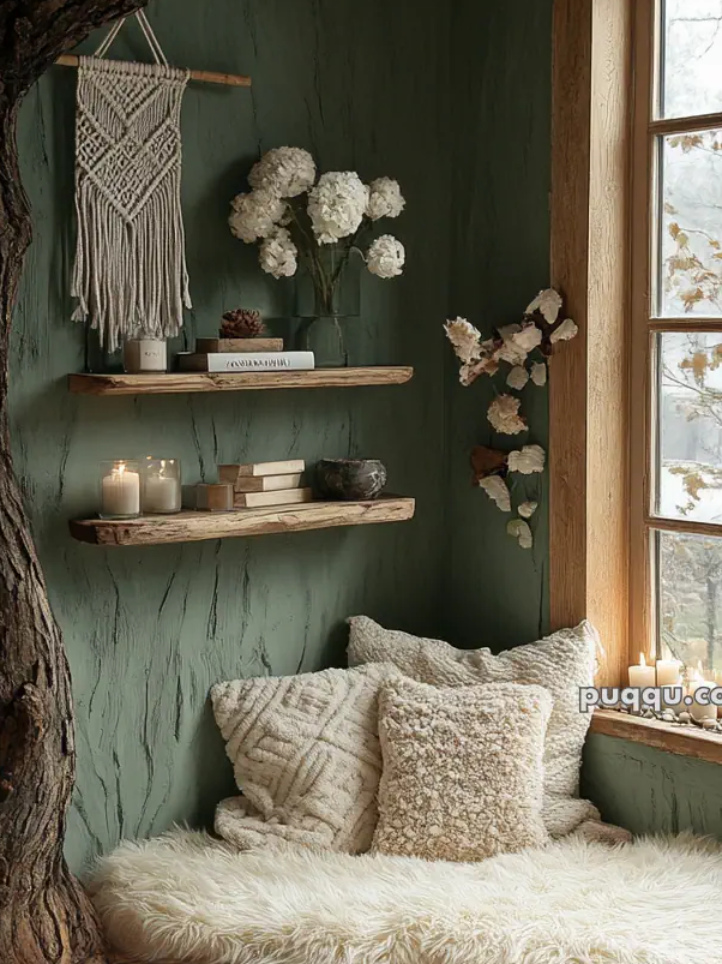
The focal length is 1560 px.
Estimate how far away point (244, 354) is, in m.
3.109
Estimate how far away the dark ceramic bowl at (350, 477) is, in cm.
334.8
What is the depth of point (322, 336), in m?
3.408
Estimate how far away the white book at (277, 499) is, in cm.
327.1
